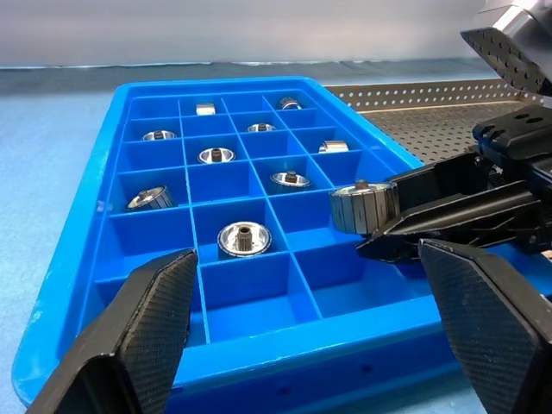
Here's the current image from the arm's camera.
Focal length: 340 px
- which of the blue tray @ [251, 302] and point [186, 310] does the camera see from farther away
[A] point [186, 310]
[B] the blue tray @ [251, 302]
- [B] the blue tray @ [251, 302]
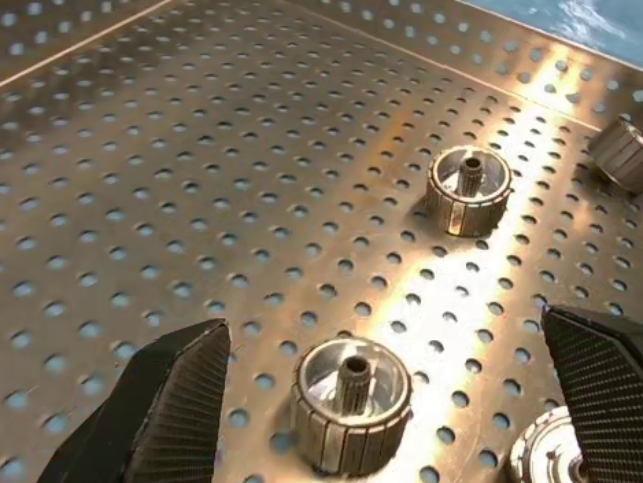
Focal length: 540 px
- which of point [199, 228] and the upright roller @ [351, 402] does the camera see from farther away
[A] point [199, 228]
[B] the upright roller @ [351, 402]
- [A] point [199, 228]
